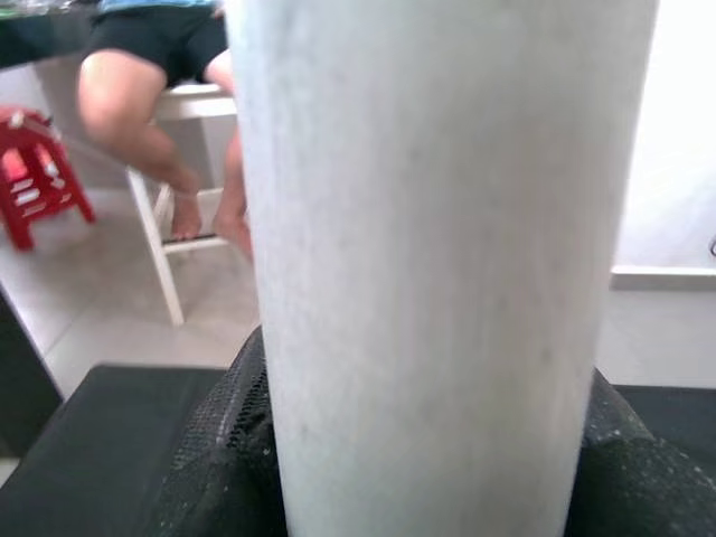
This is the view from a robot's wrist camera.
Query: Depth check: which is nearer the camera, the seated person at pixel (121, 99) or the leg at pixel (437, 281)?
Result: the leg
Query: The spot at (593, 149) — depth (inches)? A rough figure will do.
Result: Approximately 2 in.
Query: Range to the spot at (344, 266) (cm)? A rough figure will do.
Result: It's 5 cm away.
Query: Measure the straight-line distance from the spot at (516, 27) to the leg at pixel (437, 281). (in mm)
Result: That's roughly 25 mm.
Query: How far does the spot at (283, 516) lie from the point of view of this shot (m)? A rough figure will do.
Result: About 0.06 m.
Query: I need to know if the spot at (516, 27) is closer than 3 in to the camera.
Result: Yes.
